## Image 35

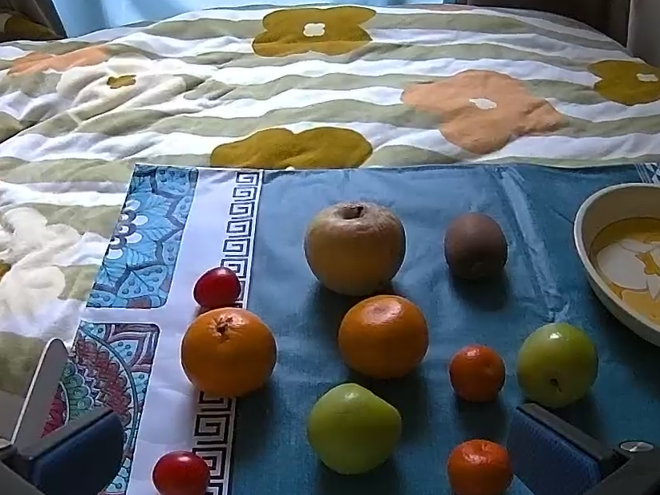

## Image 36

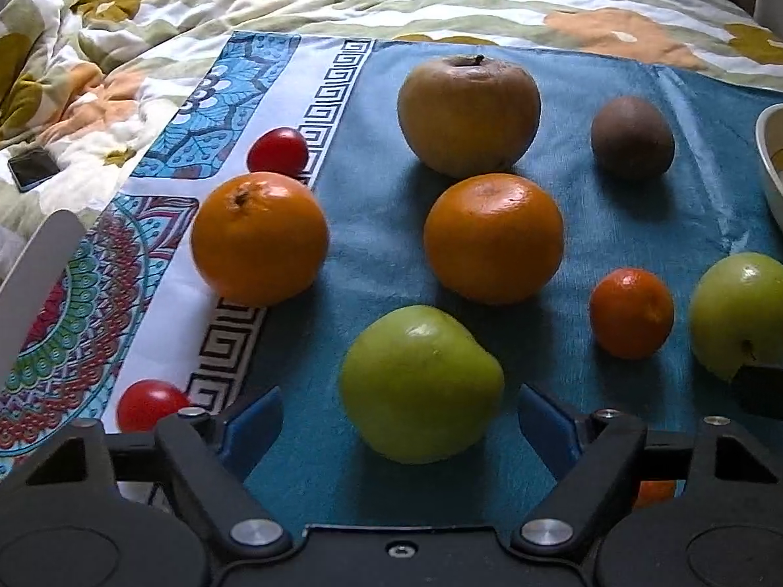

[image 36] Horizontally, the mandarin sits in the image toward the right.
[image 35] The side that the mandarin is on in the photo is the left.
